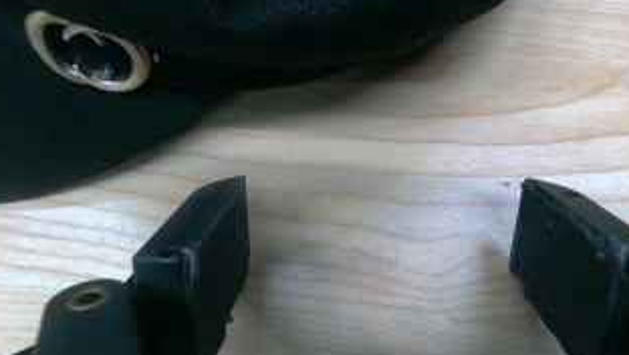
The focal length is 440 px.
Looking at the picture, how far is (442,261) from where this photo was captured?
11.6 cm

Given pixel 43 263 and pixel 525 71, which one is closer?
pixel 43 263

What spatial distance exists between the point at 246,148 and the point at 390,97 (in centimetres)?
4.8

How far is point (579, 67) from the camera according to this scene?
0.475 feet

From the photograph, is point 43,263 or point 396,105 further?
point 396,105

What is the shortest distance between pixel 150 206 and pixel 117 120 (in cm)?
2.5

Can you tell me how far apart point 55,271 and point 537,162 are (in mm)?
139

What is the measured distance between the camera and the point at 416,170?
0.129 meters

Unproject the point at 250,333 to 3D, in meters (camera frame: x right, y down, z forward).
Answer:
(-0.016, 0.039, 0.109)

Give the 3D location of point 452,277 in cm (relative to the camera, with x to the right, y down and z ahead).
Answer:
(3.7, 2.7, 11.4)

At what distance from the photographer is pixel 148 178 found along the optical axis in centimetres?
13.0

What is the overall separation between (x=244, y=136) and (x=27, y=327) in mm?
75

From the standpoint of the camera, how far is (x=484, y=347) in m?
0.106

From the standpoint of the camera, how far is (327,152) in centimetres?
13.3

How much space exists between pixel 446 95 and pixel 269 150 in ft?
0.196

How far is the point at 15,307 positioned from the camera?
0.372ft

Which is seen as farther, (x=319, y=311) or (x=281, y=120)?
(x=281, y=120)

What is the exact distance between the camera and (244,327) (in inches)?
4.34

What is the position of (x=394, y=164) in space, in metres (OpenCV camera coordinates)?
(0.024, -0.004, 0.130)

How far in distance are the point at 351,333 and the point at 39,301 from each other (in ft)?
0.263

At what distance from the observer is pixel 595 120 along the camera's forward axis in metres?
0.135
